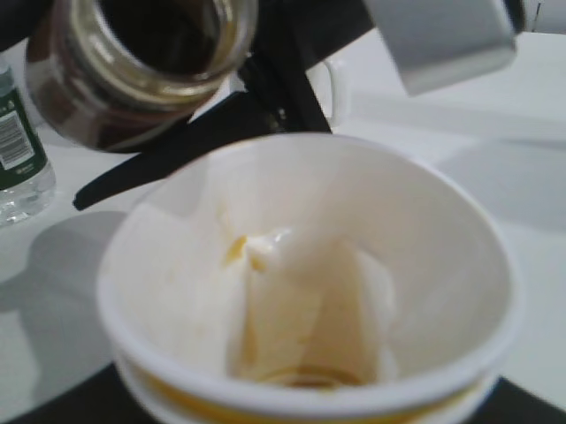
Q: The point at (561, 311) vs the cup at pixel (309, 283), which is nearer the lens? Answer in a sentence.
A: The cup at pixel (309, 283) is nearer.
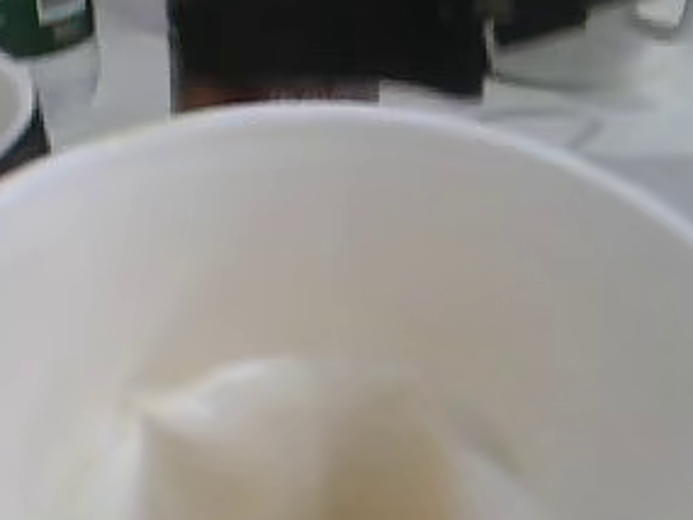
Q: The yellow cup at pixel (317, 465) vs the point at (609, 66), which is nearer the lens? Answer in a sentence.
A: The yellow cup at pixel (317, 465) is nearer.
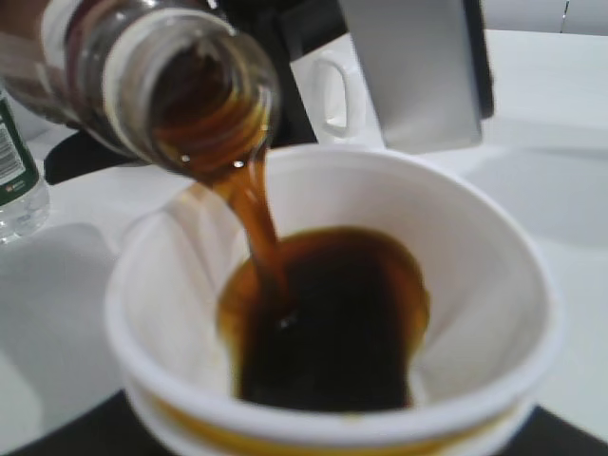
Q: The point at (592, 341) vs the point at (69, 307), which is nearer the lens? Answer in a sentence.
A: The point at (592, 341) is nearer.
